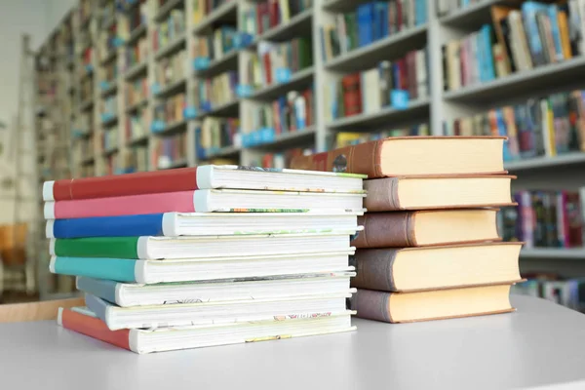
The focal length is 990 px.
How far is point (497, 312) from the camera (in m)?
1.052
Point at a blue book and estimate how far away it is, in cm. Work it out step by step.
Location: (198, 223)
Opposite edges: (46, 229), (356, 220)
Apparent span = √((356 − 46)² + (229 − 220)²) = 310 px
Actual span ≈ 28.6 cm
Depth = focal length × actual span / apparent span = 990 × 28.6 / 310 = 91.3 cm
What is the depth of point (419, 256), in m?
0.993
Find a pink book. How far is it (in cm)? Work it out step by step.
Location: (205, 204)
Opposite edges: (47, 207), (363, 198)
Apparent span = √((363 − 47)² + (207 − 198)²) = 316 px
Actual span ≈ 29.4 cm
Depth = focal length × actual span / apparent span = 990 × 29.4 / 316 = 92.1 cm
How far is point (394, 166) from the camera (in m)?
1.001
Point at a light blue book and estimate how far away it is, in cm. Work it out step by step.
Location: (201, 268)
Opposite edges: (52, 271), (353, 268)
Apparent span = √((353 − 52)² + (271 − 268)²) = 301 px
Actual span ≈ 27.6 cm
Depth = focal length × actual span / apparent span = 990 × 27.6 / 301 = 90.8 cm
